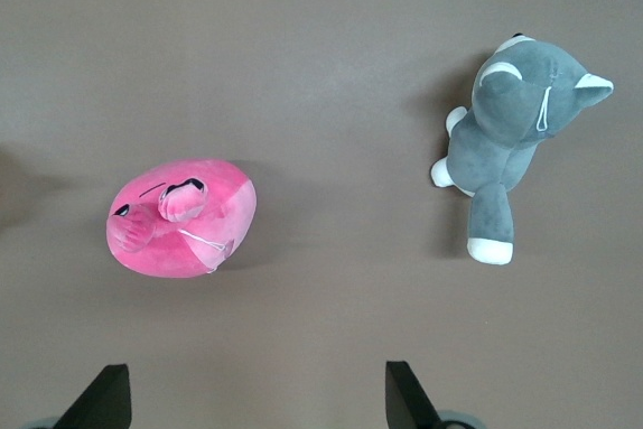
Prompt: Could you tell me how far to the left or right the toy seen at 180,216 is from the fingers? Round it.
Response: Left by 9 centimeters.

Prompt: Which vertical way does the arm shift, in its camera's picture, to aim straight at the toy seen at 180,216?
Response: Up.

Prompt: Given the gripper's current pointing direction, how far ahead of the fingertips is the toy seen at 180,216? Round it.
Response: Approximately 27 centimeters.

